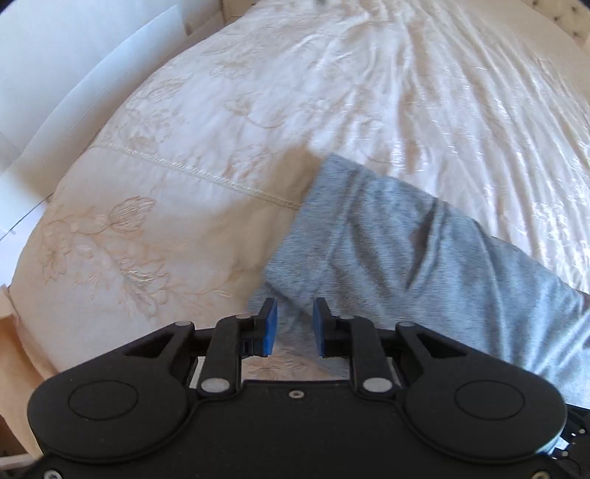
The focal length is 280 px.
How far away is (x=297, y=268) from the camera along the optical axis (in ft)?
0.658

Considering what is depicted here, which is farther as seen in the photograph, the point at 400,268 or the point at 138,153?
the point at 138,153

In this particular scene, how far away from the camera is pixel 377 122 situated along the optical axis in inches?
11.45

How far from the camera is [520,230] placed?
25.1 cm

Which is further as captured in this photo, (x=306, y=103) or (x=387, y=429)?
(x=306, y=103)

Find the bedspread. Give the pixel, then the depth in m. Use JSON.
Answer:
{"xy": [221, 129], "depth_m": 0.278}

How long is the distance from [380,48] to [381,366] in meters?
0.494

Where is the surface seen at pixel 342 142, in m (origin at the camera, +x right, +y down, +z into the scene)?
(0.046, -0.108, 0.278)

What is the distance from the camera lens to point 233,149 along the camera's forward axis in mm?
270

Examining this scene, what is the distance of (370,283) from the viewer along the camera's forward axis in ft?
0.642

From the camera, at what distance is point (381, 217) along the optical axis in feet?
0.701

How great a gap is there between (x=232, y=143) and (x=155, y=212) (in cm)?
10.7

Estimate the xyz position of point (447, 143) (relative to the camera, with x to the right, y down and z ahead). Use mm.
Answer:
(182, -122, 287)

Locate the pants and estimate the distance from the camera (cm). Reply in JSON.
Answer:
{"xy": [424, 251], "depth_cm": 20.6}

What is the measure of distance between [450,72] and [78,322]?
634mm

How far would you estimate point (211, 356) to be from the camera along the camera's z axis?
0.240 ft

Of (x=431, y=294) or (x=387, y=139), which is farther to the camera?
(x=387, y=139)

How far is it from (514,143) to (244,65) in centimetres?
40.9

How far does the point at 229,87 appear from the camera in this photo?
11.83 inches
